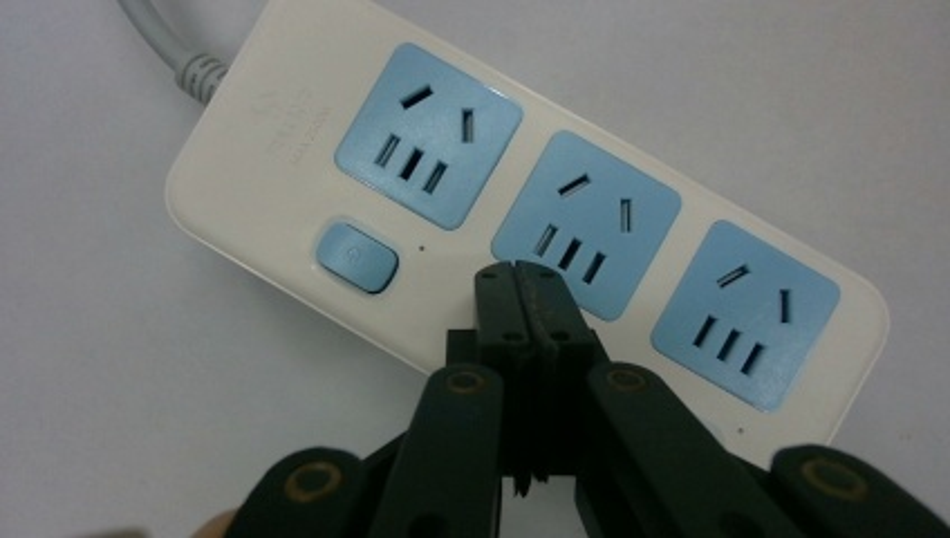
Q: Please state where the strip is relative to the camera as three numbers (x, y, z) in cm, using axes x right, y down, z forward.
A: [1.3, -1.6, 11.9]
Q: Estimate the offset from the camera to the switch in cm, expressed along x right, y down, z forward.
A: [-2.7, -0.2, 11.5]
